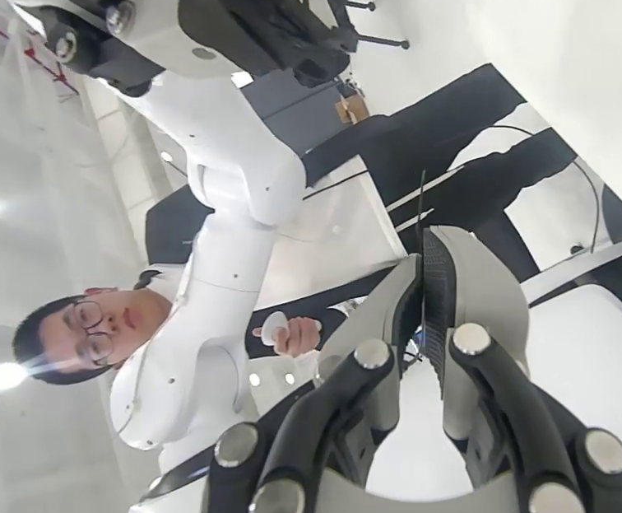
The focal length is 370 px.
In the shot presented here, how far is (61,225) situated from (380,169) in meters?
5.53

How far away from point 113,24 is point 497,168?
963mm

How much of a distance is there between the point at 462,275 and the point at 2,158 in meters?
6.33

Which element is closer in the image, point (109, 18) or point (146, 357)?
point (109, 18)

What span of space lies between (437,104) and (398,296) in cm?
84.2

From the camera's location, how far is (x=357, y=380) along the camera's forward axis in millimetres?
82

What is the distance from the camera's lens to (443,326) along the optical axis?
0.298 feet

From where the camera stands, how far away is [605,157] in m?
0.30

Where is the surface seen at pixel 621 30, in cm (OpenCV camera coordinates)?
(24.0, -18.0, 22.8)

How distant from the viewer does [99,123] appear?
6387 millimetres

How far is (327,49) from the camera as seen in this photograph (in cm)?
10.6

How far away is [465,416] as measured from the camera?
0.260ft

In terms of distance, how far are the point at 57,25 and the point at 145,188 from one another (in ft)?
21.07

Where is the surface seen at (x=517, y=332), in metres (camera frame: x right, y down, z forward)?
(0.050, 0.019, 0.080)

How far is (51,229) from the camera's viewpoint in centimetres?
539.4

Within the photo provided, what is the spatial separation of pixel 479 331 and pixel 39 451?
518.5cm

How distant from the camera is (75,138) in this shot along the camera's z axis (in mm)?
6151

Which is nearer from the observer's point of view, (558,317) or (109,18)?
(109,18)

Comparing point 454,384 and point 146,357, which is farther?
point 146,357

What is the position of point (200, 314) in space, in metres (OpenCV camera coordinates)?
(-0.128, 0.073, 0.526)

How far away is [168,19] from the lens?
0.11m

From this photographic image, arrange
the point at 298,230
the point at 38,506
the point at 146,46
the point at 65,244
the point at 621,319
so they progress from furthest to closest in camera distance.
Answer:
the point at 65,244
the point at 38,506
the point at 298,230
the point at 621,319
the point at 146,46

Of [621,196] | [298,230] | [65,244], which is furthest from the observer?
[65,244]
